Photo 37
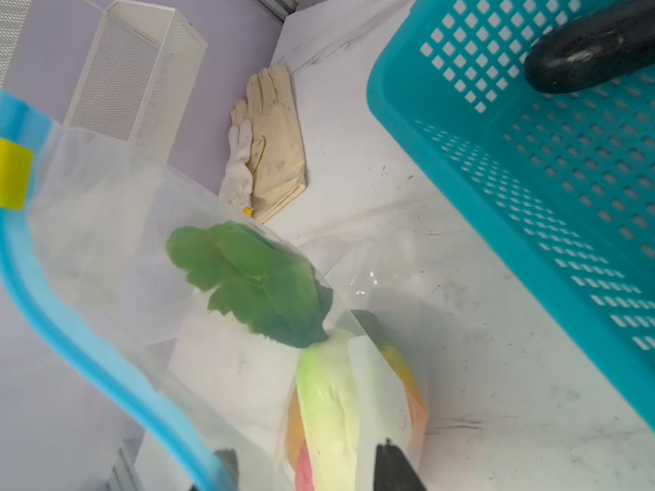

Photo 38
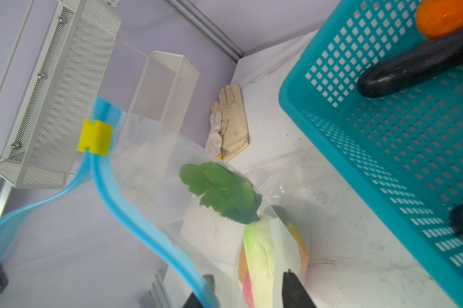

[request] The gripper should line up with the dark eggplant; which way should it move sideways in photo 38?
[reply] Right.
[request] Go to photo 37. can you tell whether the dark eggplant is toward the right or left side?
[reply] Right.
